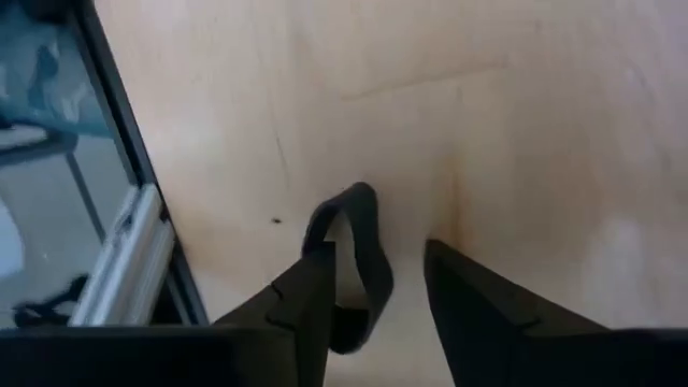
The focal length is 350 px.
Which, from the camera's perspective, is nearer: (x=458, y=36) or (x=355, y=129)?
(x=458, y=36)

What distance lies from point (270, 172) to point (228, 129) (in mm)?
22

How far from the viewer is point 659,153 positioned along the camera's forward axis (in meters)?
0.078

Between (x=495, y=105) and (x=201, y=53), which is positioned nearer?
(x=495, y=105)

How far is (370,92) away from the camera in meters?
0.101

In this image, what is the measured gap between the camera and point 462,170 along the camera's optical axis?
0.320 feet

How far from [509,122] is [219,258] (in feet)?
0.420

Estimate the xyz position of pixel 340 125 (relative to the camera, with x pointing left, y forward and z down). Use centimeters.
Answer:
(0.2, 10.8, -2.2)

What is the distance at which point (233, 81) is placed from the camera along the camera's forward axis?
11.9 centimetres

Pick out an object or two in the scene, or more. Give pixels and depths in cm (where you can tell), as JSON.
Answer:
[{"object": "black looped band", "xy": [360, 253]}, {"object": "aluminium frame rail", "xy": [128, 258], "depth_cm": 14.5}]

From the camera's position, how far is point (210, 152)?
136 millimetres

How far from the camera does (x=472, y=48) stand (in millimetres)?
86

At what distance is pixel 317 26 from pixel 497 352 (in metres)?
0.093

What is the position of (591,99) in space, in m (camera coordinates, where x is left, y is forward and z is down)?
(-0.057, 0.080, -0.022)

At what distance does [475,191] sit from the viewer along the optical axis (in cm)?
9.8

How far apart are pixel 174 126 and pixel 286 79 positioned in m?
0.058

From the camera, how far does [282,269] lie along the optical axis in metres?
0.142

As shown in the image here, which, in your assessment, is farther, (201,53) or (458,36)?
(201,53)
